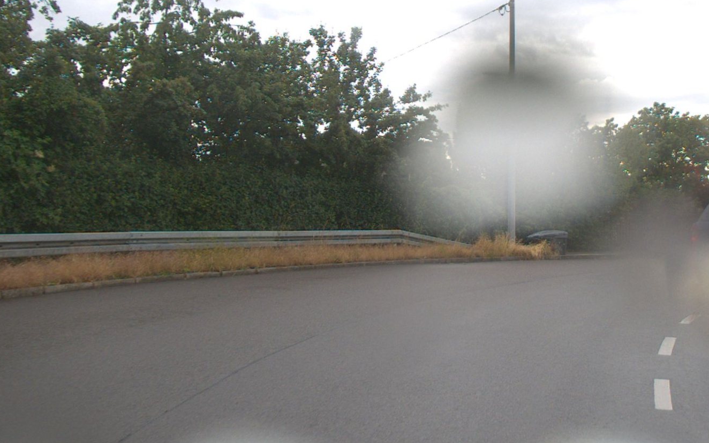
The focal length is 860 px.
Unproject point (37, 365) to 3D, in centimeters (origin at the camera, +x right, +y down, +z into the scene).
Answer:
(-260, 112, 742)

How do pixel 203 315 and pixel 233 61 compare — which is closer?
pixel 203 315

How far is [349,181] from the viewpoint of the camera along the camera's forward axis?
23.8 meters

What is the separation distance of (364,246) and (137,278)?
7296 mm

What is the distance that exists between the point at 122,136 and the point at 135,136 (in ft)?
1.42

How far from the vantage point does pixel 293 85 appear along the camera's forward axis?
69.5 feet

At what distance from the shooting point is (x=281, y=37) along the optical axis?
23.2m

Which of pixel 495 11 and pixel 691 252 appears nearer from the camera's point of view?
pixel 691 252

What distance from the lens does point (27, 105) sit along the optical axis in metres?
16.3

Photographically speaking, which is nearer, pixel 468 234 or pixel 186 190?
pixel 186 190

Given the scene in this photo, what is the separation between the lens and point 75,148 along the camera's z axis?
1856cm

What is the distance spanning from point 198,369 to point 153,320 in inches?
106

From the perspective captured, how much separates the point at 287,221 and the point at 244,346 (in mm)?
13314

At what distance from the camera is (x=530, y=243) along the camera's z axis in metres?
24.8

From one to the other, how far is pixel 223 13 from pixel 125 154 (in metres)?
5.70

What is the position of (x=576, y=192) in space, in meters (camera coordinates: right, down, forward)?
(7.69, -0.95, 29.53)

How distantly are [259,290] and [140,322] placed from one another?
3.43 m

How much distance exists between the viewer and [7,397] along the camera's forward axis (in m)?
6.33

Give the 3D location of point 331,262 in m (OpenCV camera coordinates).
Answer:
(-0.49, 0.83, 18.69)

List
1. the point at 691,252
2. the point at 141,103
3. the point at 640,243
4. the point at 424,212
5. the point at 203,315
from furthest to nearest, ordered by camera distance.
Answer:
the point at 640,243 > the point at 424,212 > the point at 141,103 > the point at 691,252 > the point at 203,315

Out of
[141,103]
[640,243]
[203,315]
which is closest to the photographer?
[203,315]

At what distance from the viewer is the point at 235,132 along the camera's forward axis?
989 inches

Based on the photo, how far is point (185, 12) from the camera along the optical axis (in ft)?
70.9
